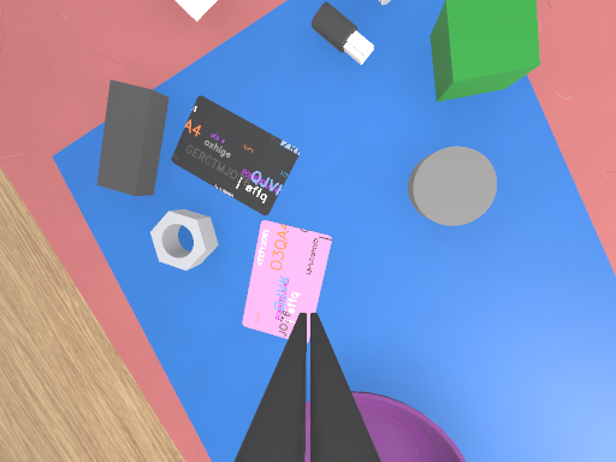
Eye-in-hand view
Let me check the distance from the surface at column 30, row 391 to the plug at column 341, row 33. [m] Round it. 1.80
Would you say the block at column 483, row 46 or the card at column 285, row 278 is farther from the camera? card
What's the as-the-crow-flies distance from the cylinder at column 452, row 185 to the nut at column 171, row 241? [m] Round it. 0.20
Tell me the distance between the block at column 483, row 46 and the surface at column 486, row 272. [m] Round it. 0.14
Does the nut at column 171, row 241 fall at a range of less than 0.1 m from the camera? No
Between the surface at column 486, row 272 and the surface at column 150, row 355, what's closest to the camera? surface at column 486, row 272
